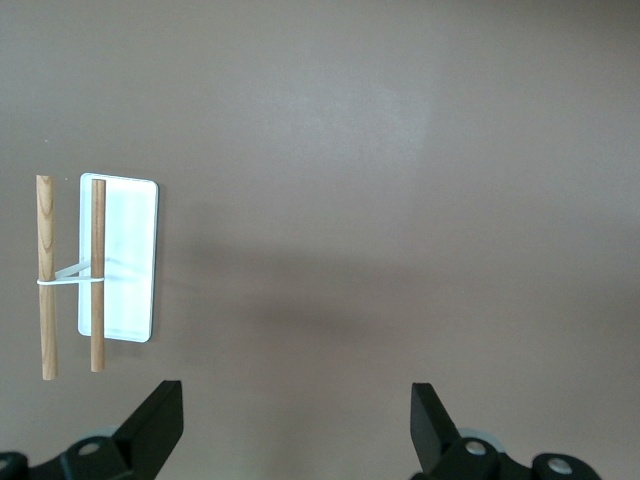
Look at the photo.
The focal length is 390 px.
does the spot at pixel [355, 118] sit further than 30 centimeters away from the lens Yes.
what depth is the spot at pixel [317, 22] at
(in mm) It's 491 millimeters away.
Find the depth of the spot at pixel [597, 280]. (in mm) Close to 566 millimeters.
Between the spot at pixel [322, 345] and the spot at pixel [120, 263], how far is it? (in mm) It's about 317 millimeters.
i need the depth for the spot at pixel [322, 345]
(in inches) It's 23.2 inches away.
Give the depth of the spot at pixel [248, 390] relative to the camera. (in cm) It's 60.6 centimeters away.
